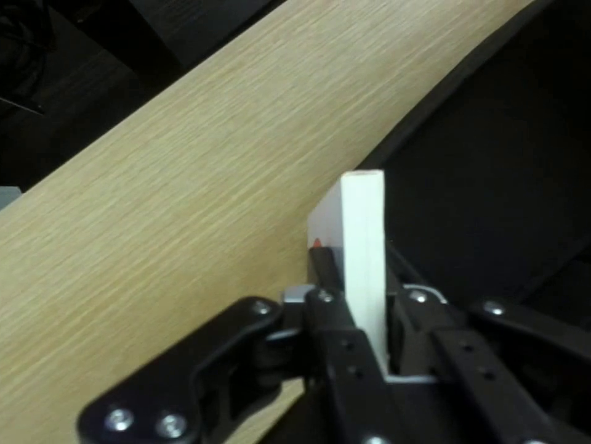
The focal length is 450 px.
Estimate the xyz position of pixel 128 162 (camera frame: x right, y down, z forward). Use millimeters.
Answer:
(-110, -39, 291)

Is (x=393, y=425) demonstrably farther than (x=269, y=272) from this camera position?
No

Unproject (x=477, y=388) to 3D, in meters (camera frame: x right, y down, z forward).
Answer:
(0.034, 0.031, 0.086)

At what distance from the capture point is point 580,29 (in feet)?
0.821

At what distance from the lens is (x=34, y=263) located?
0.295 m

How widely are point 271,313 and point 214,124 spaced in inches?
7.81

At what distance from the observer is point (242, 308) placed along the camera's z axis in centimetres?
11.9

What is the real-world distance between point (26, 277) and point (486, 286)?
11.89 inches

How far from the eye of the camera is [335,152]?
29.2 centimetres

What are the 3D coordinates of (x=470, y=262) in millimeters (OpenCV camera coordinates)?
(110, 25, 292)

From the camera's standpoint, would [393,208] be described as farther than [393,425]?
Yes

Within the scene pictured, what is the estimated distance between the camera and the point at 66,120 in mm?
1060

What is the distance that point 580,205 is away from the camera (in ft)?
0.950

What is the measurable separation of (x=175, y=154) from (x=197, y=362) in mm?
216

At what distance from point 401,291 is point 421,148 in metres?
0.172

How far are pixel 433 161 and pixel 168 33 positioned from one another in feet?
3.059

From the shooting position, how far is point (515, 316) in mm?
121

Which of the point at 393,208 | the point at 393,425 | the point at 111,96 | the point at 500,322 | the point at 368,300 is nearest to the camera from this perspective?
the point at 393,425

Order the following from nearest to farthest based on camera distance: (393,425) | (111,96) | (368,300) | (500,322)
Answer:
(393,425) → (500,322) → (368,300) → (111,96)

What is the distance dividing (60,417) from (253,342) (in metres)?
0.268

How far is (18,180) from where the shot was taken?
1071 millimetres

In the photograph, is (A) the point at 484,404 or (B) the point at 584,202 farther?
(B) the point at 584,202

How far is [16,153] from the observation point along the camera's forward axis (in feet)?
3.491
